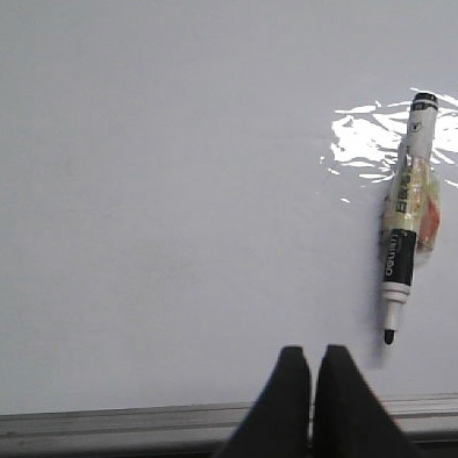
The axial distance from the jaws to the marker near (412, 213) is 17.9 centimeters.
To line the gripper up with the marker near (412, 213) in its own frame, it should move 5.3 centimeters to the right and 2.6 centimeters down.
